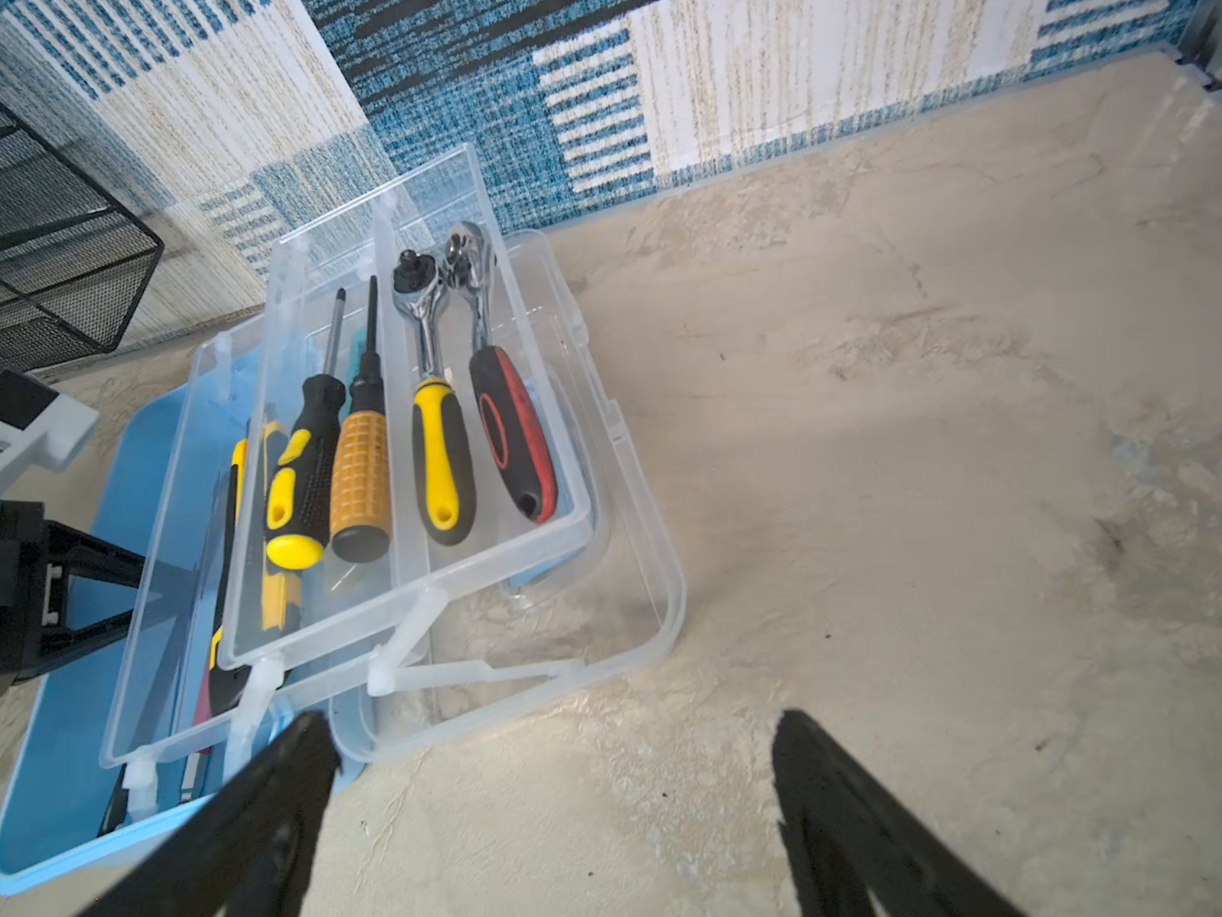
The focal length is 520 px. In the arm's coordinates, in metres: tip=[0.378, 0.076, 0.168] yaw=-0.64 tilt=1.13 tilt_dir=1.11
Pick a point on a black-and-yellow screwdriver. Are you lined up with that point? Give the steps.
Black-and-yellow screwdriver: pixel (297, 514)
Spot straight below the gripper: (676, 805)
Error right in the image ≈ -0.102 m
Error up in the image ≈ 0.076 m
Image right, in the arm's axes = (cos(yaw), sin(yaw)) = (cos(-0.64), sin(-0.64)) = (0.802, -0.597)
Image up, in the arm's axes = (-sin(yaw), cos(yaw)) = (0.597, 0.802)
Move = error right * image right + error up * image up = -0.102 * (0.802, -0.597) + 0.076 * (0.597, 0.802) = (-0.036, 0.122) m
Goal = tip + move = (0.378, 0.076) + (-0.036, 0.122) = (0.342, 0.198) m
Length of the move = sqrt((-0.036)^2 + 0.122^2) = 0.127 m
Lined up (within 0.02 m)? 0.127 >= 0.02, so no
